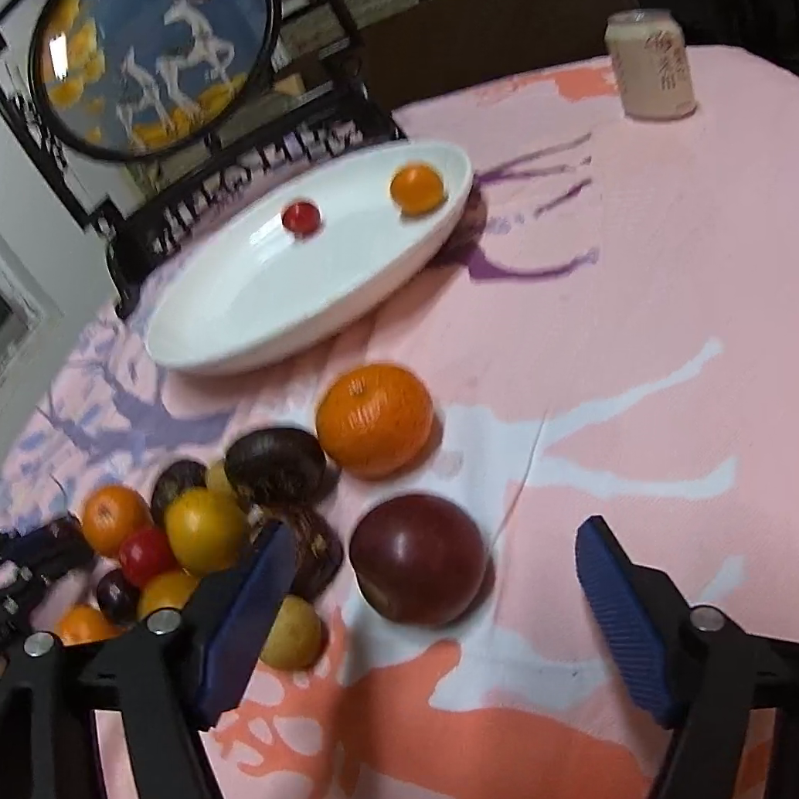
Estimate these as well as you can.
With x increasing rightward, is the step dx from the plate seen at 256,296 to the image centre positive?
yes
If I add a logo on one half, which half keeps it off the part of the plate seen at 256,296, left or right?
right
